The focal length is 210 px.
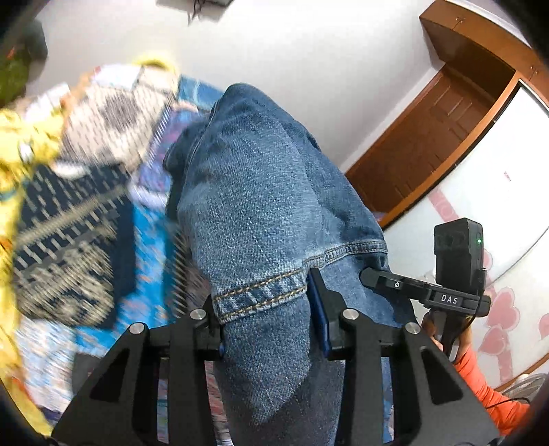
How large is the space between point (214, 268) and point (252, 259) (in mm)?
19

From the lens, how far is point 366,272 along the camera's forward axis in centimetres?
16.0

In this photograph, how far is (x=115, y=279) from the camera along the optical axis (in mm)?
215

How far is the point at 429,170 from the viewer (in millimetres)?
1500

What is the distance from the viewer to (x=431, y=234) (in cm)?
102.5

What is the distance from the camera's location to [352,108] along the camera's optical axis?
5.394 ft

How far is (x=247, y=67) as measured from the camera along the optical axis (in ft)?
3.601

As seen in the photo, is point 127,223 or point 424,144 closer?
point 127,223

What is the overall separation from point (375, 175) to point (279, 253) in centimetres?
219.7

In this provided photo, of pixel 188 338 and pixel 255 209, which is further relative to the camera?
pixel 255 209

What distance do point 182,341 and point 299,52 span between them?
5.202 ft

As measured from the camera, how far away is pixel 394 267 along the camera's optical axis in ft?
3.978

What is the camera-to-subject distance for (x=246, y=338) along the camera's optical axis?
84 millimetres

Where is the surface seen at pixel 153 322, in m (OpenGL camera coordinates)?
(-0.151, -0.126, -0.208)

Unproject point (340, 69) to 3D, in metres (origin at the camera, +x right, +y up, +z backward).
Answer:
(0.507, 1.185, -1.264)

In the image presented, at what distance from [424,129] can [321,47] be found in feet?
4.085

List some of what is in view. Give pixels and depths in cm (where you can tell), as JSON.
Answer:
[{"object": "wooden door", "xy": [429, 137], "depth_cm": 147.6}, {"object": "blue jeans", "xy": [261, 206], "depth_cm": 11.0}, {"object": "yellow cloth", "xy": [17, 144]}]
